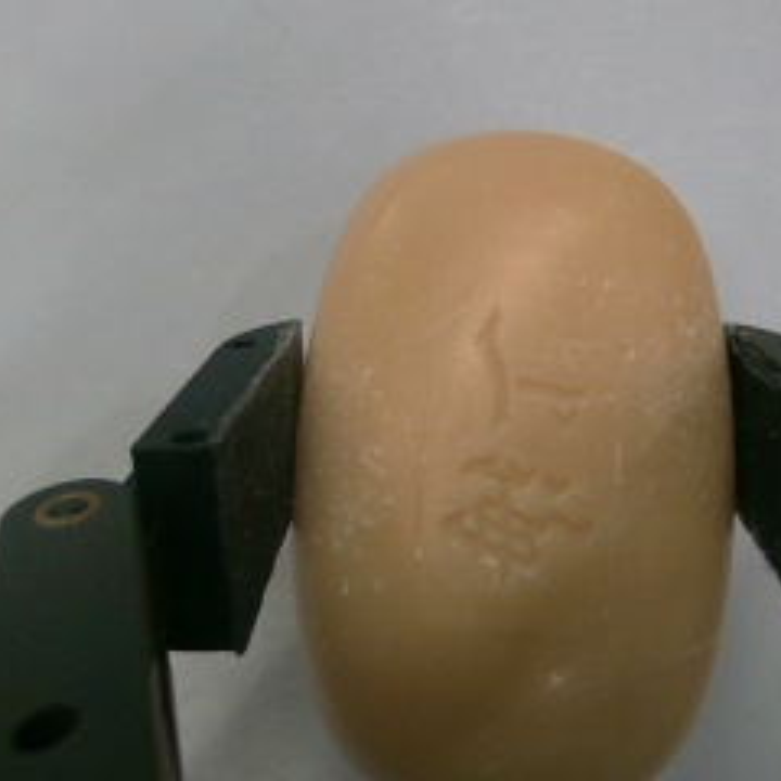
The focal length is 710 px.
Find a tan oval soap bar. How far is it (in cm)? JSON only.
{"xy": [515, 509], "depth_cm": 8.1}
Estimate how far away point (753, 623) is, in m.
0.120
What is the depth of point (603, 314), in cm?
8.8
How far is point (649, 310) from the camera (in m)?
0.090
